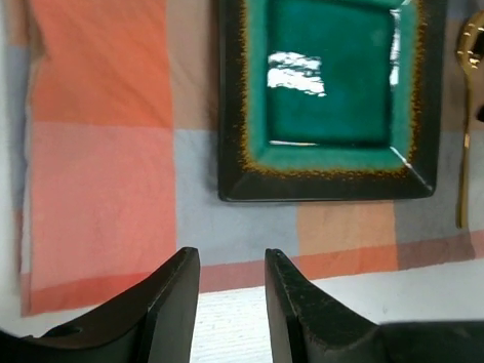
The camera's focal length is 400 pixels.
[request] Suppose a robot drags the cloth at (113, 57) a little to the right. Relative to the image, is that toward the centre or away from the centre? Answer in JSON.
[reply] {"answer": "toward the centre"}
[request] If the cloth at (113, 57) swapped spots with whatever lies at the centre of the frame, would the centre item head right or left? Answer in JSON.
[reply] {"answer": "left"}
